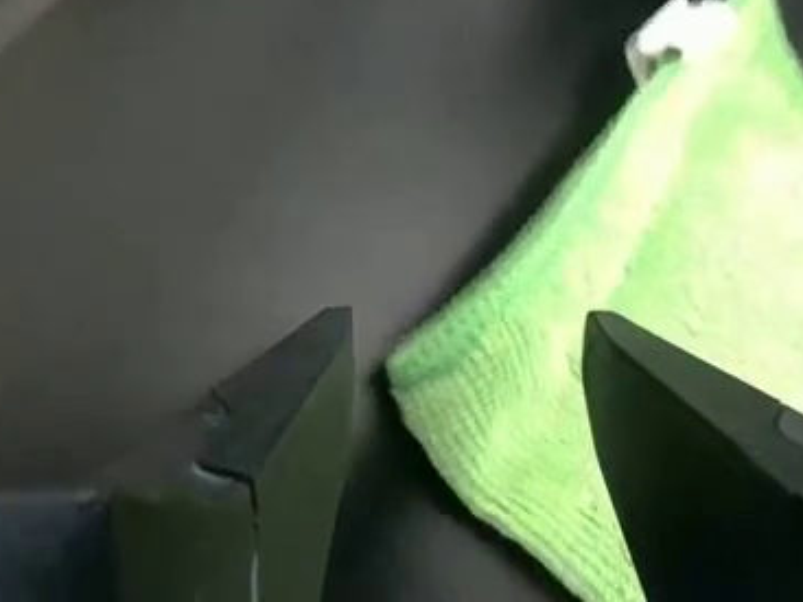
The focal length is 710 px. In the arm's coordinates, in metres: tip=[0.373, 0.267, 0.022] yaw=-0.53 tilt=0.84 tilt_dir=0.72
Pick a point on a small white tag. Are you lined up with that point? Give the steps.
Small white tag: pixel (690, 29)
Where the gripper would land if it went straight down: (423, 362)
Offset right in the picture ≈ 0.061 m
Offset up in the picture ≈ 0.078 m
Picture right, in the arm's axes = (cos(yaw), sin(yaw)) = (cos(-0.53), sin(-0.53)) = (0.863, -0.506)
Picture up, in the arm's axes = (-sin(yaw), cos(yaw)) = (0.506, 0.863)
Move = offset right · picture right + offset up · picture up = 0.061 · (0.863, -0.506) + 0.078 · (0.506, 0.863) = (0.092, 0.036) m
New position = tip + move = (0.373, 0.267) + (0.092, 0.036) = (0.465, 0.303) m
Length of the move = √(0.092² + 0.036²) = 0.099 m
Lined up (within 0.02 m)? 0.099 ≥ 0.02, so no
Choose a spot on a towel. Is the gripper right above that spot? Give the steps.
Towel: pixel (738, 226)
Where the gripper would land if it went straight down: (423, 362)
Offset right in the picture ≈ 0.083 m
Offset up in the picture ≈ 0.039 m
Picture right, in the arm's axes = (cos(yaw), sin(yaw)) = (cos(-0.53), sin(-0.53)) = (0.863, -0.506)
Picture up, in the arm's axes = (-sin(yaw), cos(yaw)) = (0.506, 0.863)
Move = offset right · picture right + offset up · picture up = 0.083 · (0.863, -0.506) + 0.039 · (0.506, 0.863) = (0.091, -0.008) m
New position = tip + move = (0.373, 0.267) + (0.091, -0.008) = (0.464, 0.259) m
Length of the move = √(0.091² + (-0.008)²) = 0.091 m
Lined up (within 0.02 m)? 0.091 ≥ 0.02, so no
